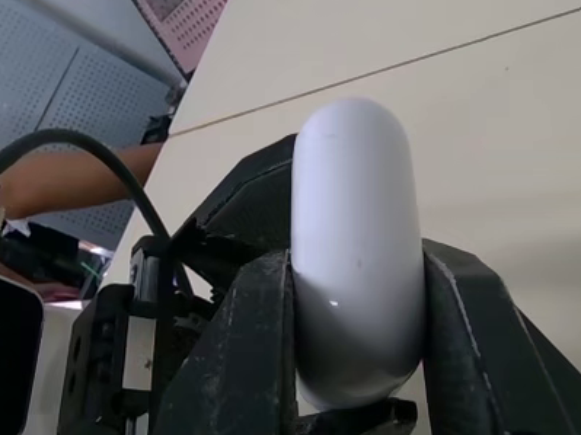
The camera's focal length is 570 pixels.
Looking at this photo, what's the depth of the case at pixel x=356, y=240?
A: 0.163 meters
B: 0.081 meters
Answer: B: 0.081 meters
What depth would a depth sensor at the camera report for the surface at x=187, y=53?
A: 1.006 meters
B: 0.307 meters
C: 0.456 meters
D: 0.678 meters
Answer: A: 1.006 meters
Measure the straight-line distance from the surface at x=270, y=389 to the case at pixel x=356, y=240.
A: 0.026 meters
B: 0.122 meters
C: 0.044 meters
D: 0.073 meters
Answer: A: 0.026 meters
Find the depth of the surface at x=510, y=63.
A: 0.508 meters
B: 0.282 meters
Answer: B: 0.282 meters
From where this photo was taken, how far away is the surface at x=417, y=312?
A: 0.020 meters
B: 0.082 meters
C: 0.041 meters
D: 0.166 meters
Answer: B: 0.082 meters
